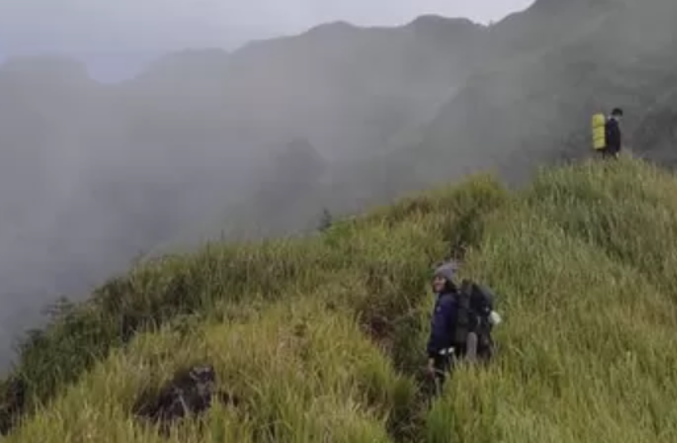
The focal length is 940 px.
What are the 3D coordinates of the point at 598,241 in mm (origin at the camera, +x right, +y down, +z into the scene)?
(3581, 280, 12720)

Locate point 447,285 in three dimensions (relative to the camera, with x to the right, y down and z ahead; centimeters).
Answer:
(95, 56, 813)

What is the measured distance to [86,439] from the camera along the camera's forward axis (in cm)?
550

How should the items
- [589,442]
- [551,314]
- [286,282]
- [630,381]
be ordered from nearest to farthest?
[589,442]
[630,381]
[551,314]
[286,282]

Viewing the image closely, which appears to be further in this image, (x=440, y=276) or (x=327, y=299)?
(x=327, y=299)

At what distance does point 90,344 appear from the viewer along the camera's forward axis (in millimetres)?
11583

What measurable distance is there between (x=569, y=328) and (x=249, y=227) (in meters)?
7.46

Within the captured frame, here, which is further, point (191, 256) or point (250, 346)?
point (191, 256)

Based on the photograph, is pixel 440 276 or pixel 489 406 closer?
pixel 489 406

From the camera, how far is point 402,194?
57.0 ft

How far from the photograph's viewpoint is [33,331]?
12392 millimetres

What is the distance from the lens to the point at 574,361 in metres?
7.86

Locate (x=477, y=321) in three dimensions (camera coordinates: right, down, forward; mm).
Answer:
(1177, 843, 7887)

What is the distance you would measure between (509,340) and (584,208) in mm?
5559

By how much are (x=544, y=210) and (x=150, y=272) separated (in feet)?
18.5

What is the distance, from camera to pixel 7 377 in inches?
467

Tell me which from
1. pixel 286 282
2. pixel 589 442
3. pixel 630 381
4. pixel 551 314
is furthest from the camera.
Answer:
pixel 286 282

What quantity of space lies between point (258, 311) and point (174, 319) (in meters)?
1.01

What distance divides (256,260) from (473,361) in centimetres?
581

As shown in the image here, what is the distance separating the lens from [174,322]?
32.9ft

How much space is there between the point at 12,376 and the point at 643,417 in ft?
26.3

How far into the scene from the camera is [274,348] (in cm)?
760

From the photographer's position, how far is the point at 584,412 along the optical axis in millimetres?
6659
